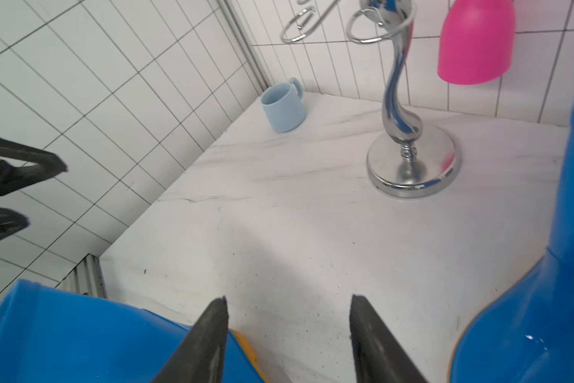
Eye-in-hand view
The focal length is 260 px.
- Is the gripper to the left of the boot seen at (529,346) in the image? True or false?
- true
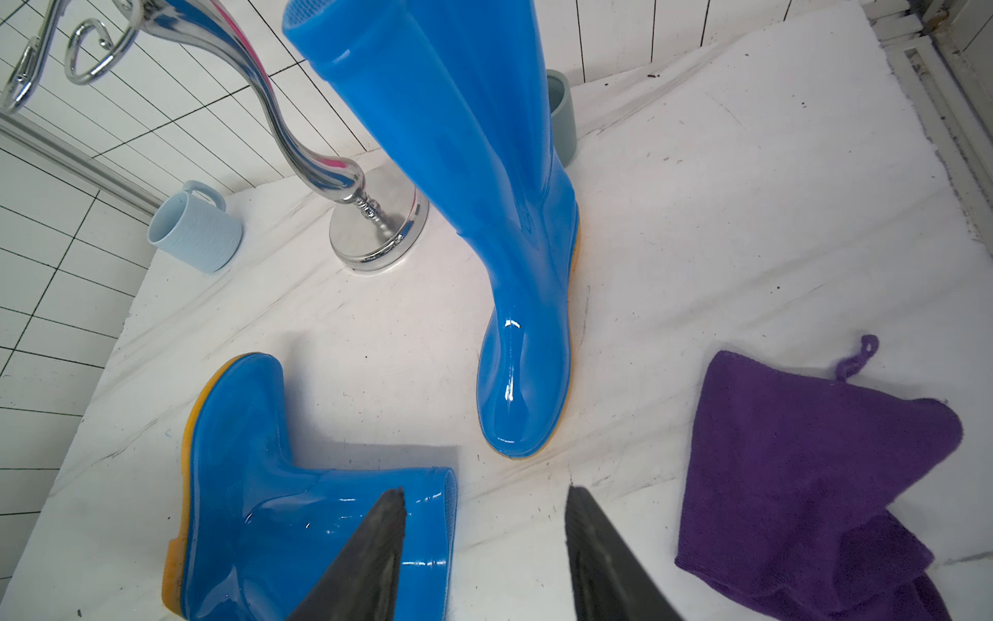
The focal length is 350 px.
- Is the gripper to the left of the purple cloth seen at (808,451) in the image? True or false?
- true
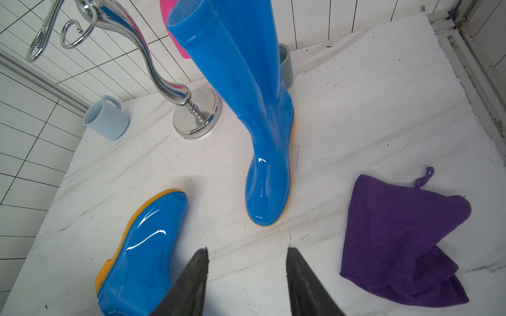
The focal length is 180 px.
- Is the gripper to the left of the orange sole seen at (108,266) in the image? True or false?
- false
